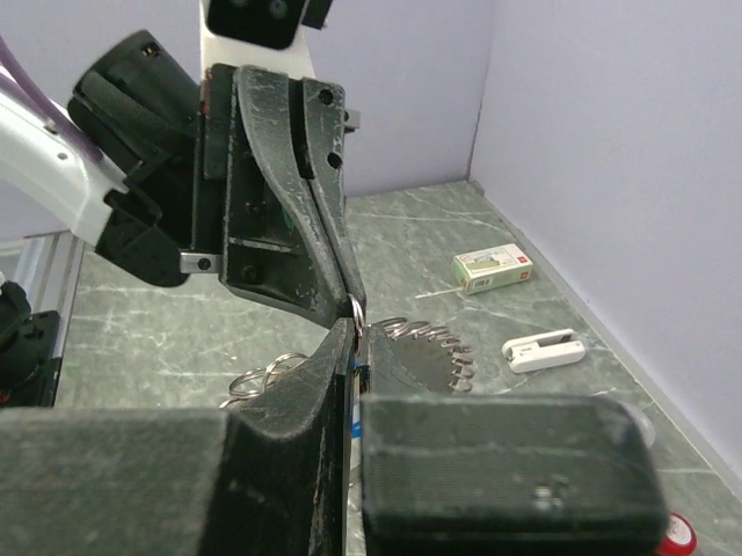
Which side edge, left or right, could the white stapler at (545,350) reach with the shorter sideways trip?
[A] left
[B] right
[B] right
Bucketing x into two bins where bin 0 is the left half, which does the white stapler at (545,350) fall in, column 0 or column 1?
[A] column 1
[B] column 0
[A] column 1
